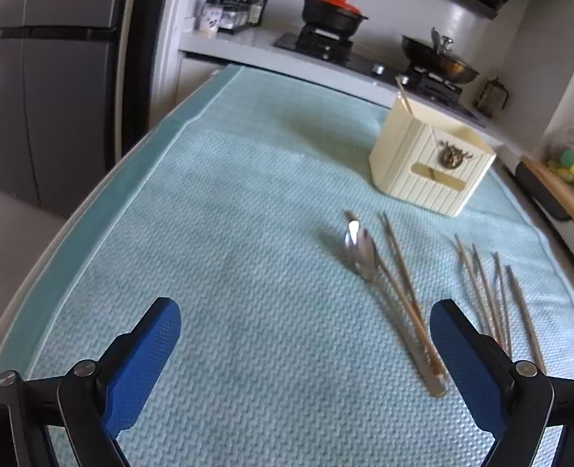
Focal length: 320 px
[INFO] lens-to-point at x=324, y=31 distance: 90.4cm
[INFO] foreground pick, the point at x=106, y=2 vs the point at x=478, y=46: the point at x=106, y=2
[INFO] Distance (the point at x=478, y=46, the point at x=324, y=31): 80.6cm
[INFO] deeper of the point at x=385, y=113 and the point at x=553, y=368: the point at x=385, y=113
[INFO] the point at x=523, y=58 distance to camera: 95.0cm
